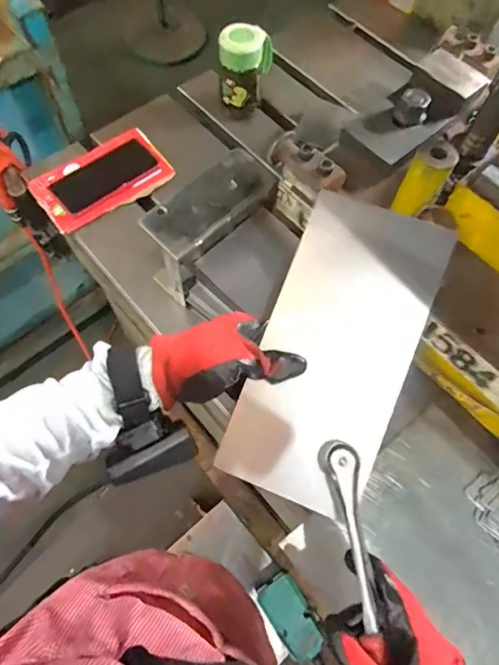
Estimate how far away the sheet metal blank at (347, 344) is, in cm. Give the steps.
Edge pixels: (391, 213), (280, 497)
Physical size ≈ 25.4 cm
Size in the image = √((391 − 280)² + (497 − 213)²) = 305 px
Focal length ≈ 450 px
Depth = focal length × physical size ÷ size in the image = 450 × 25.4 ÷ 305 = 37.5 cm
